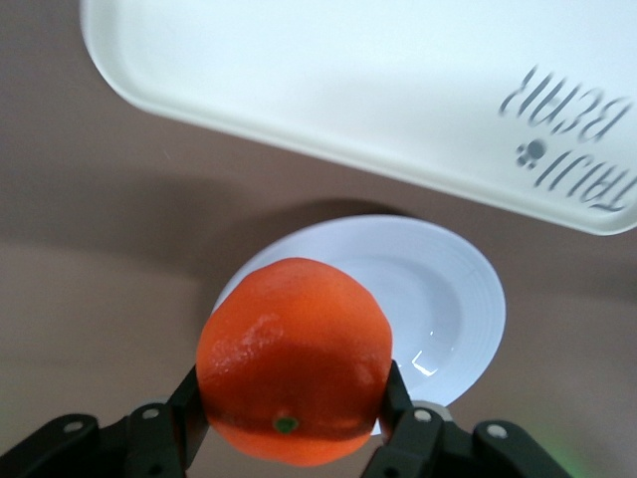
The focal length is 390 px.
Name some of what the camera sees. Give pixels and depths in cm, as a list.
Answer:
- plate (448, 299): 28.9 cm

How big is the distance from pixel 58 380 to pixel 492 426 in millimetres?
338

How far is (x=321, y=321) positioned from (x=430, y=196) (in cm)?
16.6

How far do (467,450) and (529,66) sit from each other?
0.708 ft

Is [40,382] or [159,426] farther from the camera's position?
[40,382]

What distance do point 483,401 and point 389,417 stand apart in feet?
0.99

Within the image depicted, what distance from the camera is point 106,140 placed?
223 millimetres

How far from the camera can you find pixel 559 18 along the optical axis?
213 millimetres

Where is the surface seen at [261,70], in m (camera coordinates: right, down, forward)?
(-0.033, -0.094, 0.209)

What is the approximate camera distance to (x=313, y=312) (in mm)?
126

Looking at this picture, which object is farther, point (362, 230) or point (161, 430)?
point (362, 230)

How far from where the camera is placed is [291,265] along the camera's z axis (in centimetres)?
14.9

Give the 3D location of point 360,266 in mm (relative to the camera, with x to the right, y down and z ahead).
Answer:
(27, 16, 271)

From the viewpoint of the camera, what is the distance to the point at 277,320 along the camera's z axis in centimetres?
12.4

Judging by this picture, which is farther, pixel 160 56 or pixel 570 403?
pixel 570 403

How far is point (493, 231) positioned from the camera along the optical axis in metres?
0.28

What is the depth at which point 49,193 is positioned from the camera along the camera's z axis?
0.772 feet

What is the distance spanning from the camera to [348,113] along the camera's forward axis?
0.23 m
